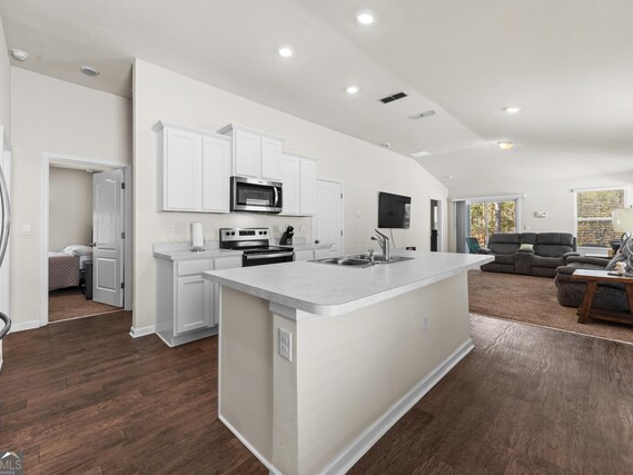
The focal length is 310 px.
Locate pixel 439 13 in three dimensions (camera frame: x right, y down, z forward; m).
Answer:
(0.95, -1.72, 2.39)

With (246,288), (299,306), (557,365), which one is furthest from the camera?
(557,365)

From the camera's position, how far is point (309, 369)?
130 centimetres

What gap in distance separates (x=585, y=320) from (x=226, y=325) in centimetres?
412

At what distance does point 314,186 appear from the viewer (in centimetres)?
470

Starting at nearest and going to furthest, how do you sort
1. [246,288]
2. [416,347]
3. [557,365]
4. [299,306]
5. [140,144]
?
[299,306] < [246,288] < [416,347] < [557,365] < [140,144]

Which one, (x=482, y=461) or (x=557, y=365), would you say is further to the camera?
(x=557, y=365)

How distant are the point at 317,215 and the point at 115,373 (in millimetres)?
3513

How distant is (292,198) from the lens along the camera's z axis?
436cm

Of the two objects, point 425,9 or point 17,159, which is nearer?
point 425,9

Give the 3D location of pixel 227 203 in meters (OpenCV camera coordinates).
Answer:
(-1.06, -0.41, 3.62)

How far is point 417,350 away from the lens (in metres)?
2.08

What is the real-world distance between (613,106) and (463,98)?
69.5 inches

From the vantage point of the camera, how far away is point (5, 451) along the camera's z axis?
58.0 inches

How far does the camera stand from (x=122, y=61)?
10.3 ft

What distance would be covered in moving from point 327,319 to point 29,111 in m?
4.00

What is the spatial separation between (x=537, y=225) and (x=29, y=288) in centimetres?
1027

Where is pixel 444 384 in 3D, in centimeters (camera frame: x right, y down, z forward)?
(91, 104, 221)

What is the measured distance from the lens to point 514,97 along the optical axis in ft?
12.7

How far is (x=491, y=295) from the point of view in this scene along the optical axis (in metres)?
5.05

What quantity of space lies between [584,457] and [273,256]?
2.82 meters

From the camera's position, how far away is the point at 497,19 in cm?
243
